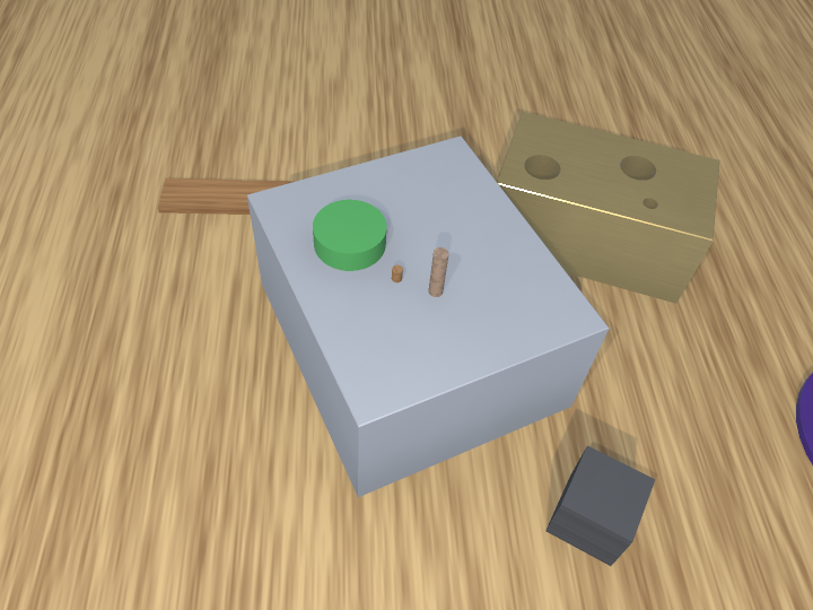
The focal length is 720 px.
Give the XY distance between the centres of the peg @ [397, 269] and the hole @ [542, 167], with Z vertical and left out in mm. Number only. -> 116
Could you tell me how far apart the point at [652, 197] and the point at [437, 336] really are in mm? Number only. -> 150
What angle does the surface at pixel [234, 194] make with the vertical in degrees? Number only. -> 90
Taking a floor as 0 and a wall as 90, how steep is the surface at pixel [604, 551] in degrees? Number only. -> 90
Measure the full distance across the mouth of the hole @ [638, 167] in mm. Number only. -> 19
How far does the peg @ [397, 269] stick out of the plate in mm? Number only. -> 6
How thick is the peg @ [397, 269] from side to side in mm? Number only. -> 4
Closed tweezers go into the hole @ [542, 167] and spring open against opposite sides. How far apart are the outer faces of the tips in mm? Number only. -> 19
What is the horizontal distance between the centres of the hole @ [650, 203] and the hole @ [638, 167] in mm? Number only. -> 26
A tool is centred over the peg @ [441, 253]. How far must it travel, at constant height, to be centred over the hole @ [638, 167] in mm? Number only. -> 147
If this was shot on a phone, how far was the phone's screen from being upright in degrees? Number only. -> 53
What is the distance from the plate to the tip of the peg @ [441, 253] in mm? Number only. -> 24
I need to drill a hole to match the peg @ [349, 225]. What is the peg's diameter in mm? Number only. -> 31
